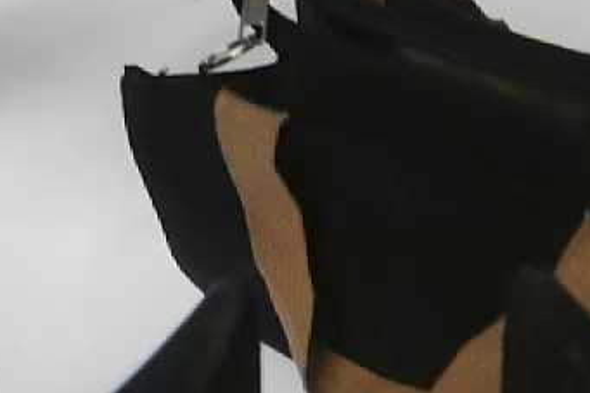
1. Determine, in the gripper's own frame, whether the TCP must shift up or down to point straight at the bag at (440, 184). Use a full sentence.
To aim directly at the bag at (440, 184), the end effector must shift, in its own frame, down.
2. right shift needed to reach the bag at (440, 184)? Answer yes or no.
Yes
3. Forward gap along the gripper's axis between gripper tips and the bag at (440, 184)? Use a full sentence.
The remaining forward travel before the fingers are even with the bag at (440, 184) is 16.4 cm.
